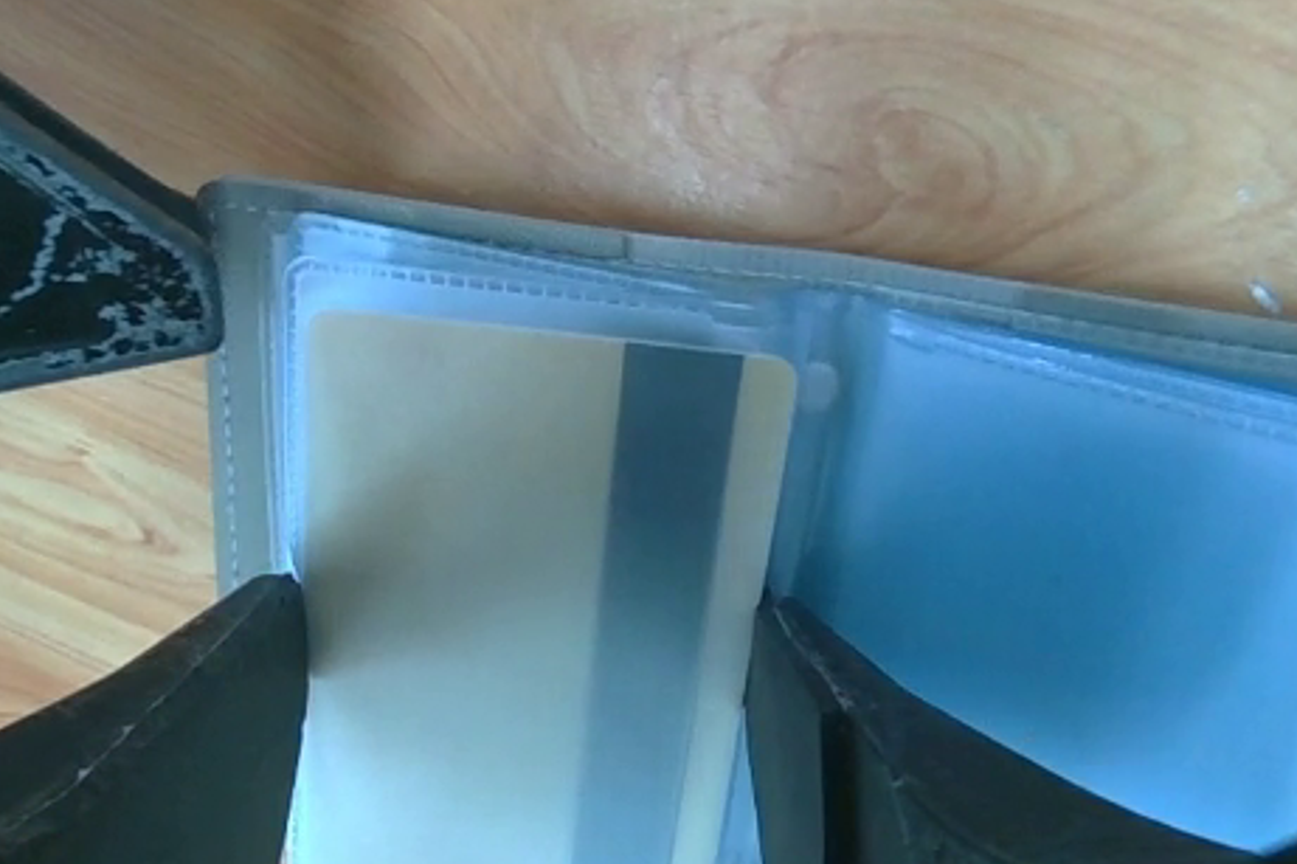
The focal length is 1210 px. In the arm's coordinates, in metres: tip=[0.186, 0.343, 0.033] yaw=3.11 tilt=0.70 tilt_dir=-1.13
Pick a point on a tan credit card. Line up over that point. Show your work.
Tan credit card: at (490, 558)
Going straight down, the gripper lands at: (524, 611)
Offset right in the image ~ 0.000 m
Offset up in the image ~ 0.009 m
Image right, in the arm's axes = (cos(yaw), sin(yaw)) = (cos(3.11), sin(3.11)) = (-1.000, 0.032)
Image up, in the arm's axes = (-sin(yaw), cos(yaw)) = (-0.032, -1.000)
Move = offset right * image right + offset up * image up = 0.000 * (-1.000, 0.032) + 0.009 * (-0.032, -1.000) = (0.000, -0.009) m
Target = tip + move = (0.186, 0.343) + (0.000, -0.009) = (0.186, 0.334) m
Distance to move = sqrt(0.000**2 + (-0.009)**2) = 0.009 m
Lined up before the move (within 0.02 m)? 0.009 < 0.02, so yes
